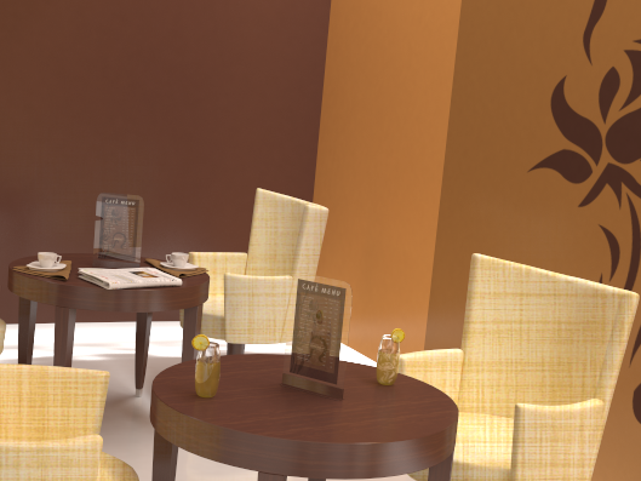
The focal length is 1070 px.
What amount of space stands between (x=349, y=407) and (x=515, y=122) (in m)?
2.23

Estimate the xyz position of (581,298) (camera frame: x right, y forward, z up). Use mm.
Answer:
(881, 3640, -197)

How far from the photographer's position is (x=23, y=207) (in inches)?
234

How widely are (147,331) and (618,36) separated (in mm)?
2527

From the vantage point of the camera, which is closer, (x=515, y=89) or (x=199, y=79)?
(x=515, y=89)

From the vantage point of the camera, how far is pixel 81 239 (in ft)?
20.2

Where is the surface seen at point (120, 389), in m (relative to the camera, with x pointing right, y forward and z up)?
(-0.99, 5.30, -0.74)

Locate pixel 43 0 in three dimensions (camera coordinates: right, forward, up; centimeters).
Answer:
(-150, 583, 130)

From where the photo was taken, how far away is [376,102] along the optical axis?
19.7 ft

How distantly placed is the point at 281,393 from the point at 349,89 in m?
3.55

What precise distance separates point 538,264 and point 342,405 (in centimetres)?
189

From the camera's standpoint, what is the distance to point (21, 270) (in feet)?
14.8

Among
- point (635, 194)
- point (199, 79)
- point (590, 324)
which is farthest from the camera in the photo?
point (199, 79)

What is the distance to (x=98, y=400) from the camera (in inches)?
121

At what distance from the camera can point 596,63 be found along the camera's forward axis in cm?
430

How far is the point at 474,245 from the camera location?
5069 millimetres

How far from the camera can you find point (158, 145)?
20.5 ft

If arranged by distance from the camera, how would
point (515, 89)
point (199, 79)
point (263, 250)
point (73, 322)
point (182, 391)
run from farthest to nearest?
point (199, 79) → point (263, 250) → point (515, 89) → point (73, 322) → point (182, 391)

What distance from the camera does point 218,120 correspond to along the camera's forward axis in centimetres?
640

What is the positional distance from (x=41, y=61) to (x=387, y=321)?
2.36 metres

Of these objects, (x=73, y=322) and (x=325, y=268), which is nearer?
(x=73, y=322)

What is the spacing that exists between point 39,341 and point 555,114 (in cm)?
323
